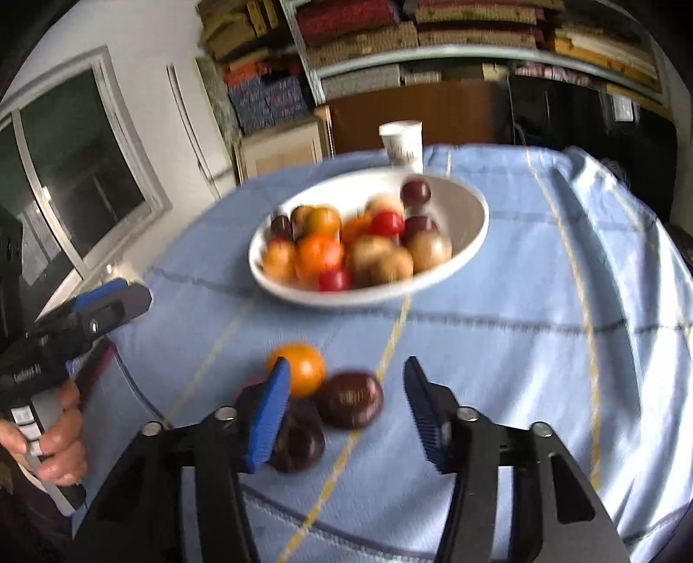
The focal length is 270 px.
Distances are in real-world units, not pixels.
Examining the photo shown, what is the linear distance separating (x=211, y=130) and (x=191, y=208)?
513 millimetres

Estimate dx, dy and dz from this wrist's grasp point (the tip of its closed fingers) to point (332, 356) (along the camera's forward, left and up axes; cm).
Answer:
(7.1, 1.3, -1.0)

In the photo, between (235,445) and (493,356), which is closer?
(235,445)

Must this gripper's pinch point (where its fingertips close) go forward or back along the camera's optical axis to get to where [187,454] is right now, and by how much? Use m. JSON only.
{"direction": "back", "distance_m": 0.069}

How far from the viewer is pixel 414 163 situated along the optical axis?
0.398 metres

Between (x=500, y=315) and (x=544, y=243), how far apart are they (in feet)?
0.395

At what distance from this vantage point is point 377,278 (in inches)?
7.29

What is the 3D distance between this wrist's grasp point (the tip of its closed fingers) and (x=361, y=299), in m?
0.065

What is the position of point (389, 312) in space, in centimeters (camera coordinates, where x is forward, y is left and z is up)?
(21.7, -3.4, -1.4)

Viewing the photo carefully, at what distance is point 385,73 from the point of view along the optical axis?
0.928 metres

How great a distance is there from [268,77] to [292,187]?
1.318m

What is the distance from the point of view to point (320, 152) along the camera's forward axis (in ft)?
3.971

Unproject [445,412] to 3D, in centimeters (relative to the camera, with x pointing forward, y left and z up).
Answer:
(7.8, -3.2, -3.8)

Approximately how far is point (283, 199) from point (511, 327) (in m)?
0.449

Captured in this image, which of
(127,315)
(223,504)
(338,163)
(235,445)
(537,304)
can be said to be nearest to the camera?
(223,504)

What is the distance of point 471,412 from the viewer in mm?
75

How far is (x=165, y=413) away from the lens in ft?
0.627

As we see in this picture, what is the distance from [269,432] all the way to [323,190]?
34.3 centimetres

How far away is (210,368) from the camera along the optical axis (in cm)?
22.0

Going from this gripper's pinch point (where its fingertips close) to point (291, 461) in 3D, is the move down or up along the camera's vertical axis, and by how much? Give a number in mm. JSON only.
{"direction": "down", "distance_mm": 59}

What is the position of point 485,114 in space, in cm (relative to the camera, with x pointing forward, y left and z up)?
(84.8, -59.7, 78.8)

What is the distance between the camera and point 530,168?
35.5 cm

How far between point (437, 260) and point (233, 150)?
67.53 inches

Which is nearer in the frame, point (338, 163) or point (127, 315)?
point (127, 315)

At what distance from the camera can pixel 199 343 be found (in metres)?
0.250

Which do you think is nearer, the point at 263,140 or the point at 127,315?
the point at 127,315

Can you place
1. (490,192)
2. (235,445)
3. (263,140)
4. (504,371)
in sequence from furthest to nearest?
(263,140) → (490,192) → (504,371) → (235,445)
